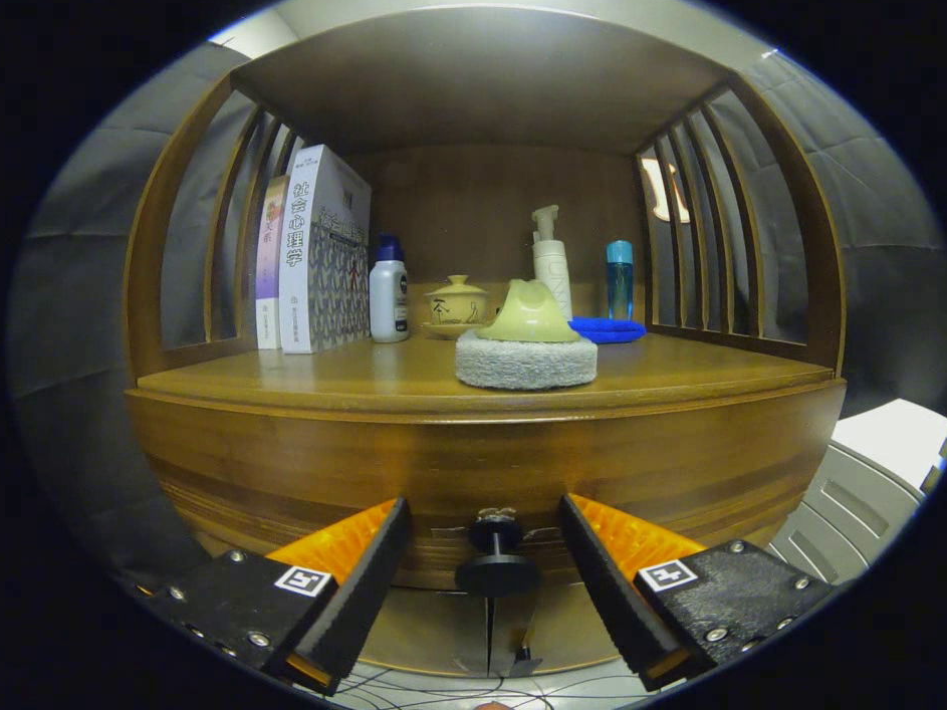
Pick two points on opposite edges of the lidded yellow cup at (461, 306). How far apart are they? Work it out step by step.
Physical size ≈ 6.7 cm
Endpoints: (427, 305), (487, 308)
Size in pixels = √((487 - 427)² + (308 - 305)²) = 60 px
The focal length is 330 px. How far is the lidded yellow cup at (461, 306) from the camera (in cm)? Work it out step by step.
Distance = focal length × physical size / size in pixels = 330 × 6.7 / 60 = 36.9 cm
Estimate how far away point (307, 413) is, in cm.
13.5
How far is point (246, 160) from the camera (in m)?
0.22
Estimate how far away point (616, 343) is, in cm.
32.0
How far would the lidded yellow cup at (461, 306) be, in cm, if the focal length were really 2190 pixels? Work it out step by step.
Distance = focal length × physical size / size in pixels = 2190 × 6.7 / 60 = 244.6 cm
